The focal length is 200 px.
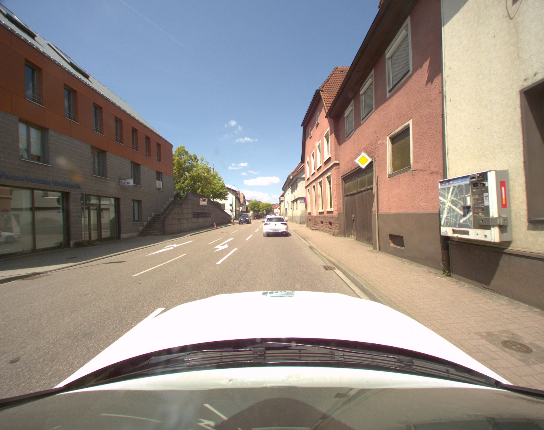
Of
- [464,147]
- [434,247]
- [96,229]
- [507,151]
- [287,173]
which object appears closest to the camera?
[507,151]

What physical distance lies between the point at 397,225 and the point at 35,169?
15206mm

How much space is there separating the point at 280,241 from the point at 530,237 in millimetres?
9476

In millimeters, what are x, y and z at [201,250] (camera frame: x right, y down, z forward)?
(-3333, 1611, 9144)

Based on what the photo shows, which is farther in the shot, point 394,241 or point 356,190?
point 356,190

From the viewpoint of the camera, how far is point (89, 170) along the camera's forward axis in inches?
482

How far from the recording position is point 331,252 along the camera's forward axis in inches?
294

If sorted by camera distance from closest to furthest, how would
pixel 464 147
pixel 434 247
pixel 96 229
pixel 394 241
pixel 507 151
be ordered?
pixel 507 151, pixel 464 147, pixel 434 247, pixel 394 241, pixel 96 229

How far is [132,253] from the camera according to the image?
9.44 m

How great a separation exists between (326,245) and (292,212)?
76.3ft

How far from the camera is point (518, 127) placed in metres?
2.75

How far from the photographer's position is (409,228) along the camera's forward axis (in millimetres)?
5180

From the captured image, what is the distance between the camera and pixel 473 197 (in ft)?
10.3

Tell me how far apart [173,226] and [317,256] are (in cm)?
1519

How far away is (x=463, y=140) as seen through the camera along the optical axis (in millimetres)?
3543

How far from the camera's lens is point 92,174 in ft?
41.8

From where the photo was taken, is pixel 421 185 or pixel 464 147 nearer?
pixel 464 147

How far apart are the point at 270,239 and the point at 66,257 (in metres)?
9.26

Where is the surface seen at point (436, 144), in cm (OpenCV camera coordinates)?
(350, -150, 444)

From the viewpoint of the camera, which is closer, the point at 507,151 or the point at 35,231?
the point at 507,151

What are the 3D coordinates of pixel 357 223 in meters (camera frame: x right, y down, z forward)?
(3.80, 0.44, 9.49)

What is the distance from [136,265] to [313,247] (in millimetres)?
6755

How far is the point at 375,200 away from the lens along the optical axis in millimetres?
7016
